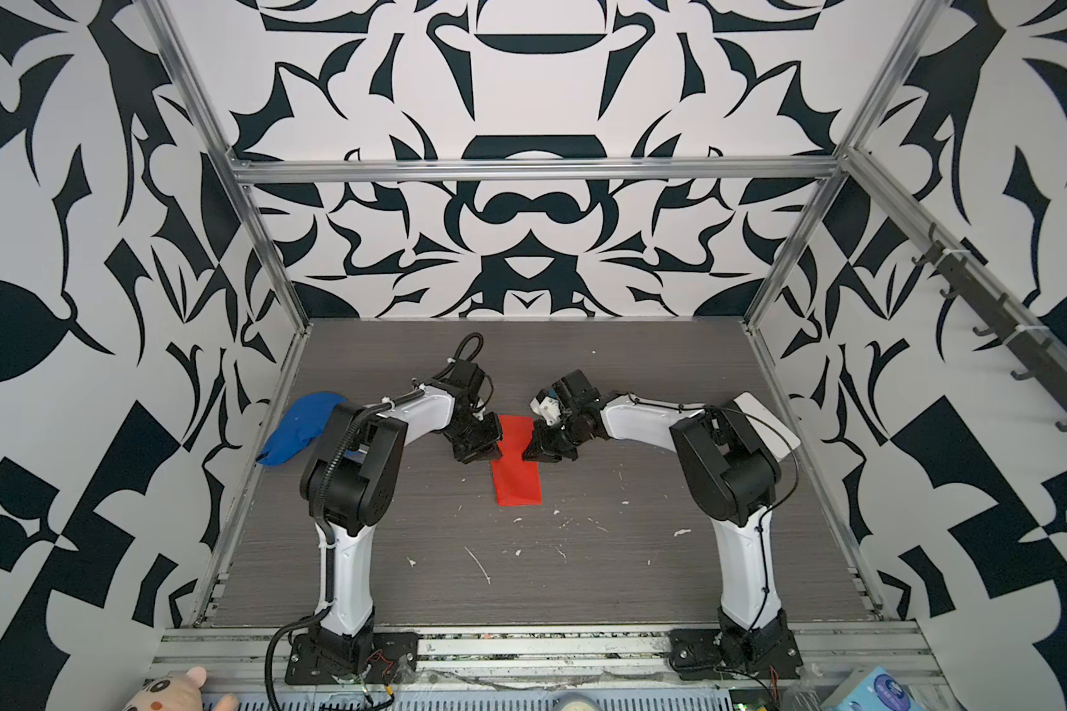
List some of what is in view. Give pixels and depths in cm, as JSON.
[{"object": "white slotted cable duct", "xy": [441, 705], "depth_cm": 71.5}, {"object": "black cable at left base", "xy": [265, 663], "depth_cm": 69.8}]
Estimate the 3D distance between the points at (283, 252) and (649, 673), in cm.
113.3
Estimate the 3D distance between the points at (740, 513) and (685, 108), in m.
0.730
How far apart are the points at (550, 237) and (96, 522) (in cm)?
95.9
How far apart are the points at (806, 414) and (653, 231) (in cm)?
54.7
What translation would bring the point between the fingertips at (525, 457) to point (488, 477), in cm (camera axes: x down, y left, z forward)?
3.4, 7.6, -3.3
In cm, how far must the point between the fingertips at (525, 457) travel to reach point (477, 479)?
11.1
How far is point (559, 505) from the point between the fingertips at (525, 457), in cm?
12.3
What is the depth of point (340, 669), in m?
0.686
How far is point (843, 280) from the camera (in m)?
0.974
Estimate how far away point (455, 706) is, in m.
0.716
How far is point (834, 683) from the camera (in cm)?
72.9
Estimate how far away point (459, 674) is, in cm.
74.4
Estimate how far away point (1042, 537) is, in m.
0.602
